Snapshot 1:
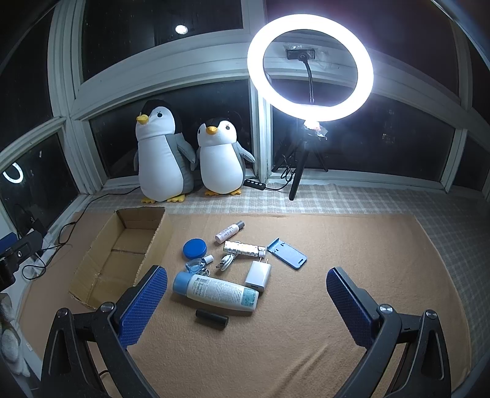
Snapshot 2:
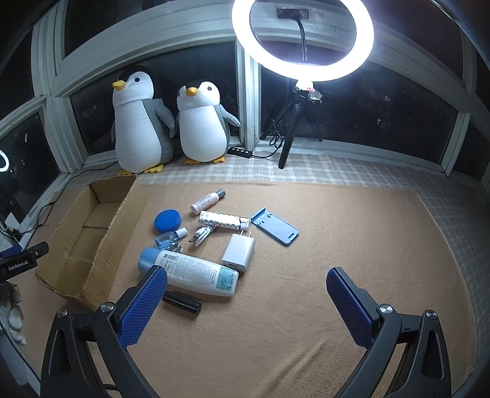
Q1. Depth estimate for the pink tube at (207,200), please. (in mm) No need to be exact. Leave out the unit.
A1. 338

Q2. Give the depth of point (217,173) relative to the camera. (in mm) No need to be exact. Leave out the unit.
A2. 432

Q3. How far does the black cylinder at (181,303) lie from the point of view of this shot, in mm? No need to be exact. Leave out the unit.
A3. 208

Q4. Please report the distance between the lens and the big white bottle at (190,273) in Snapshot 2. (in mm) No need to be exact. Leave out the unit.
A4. 227

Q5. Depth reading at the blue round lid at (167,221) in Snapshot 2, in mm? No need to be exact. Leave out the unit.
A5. 311

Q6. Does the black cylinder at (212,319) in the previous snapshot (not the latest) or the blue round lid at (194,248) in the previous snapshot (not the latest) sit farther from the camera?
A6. blue round lid

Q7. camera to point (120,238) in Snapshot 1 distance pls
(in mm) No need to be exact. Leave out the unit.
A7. 410

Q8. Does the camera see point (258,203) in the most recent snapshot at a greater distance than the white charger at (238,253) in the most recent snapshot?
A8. Yes.

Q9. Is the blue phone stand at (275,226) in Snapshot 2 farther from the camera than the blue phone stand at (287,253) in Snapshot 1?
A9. No.

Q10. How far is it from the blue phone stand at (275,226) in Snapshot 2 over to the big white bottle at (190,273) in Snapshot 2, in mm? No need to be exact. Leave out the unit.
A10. 154

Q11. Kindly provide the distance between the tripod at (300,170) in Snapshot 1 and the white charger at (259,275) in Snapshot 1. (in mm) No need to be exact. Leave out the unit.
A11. 295

